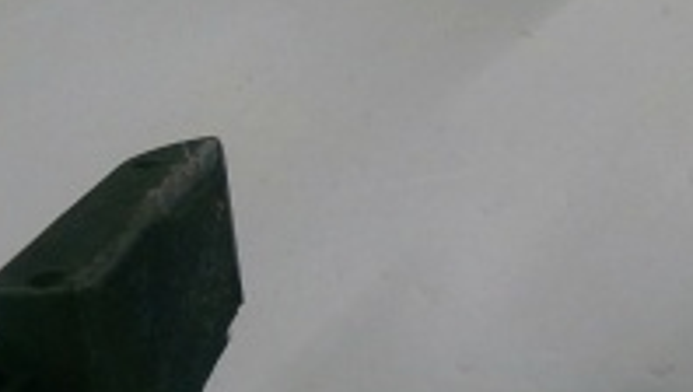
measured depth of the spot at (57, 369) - 7.6 centimetres
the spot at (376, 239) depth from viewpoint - 17.4 centimetres
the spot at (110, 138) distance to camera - 23.7 centimetres
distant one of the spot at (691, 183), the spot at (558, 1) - The spot at (558, 1)
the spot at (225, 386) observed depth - 16.0 centimetres
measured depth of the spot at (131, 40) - 27.5 centimetres
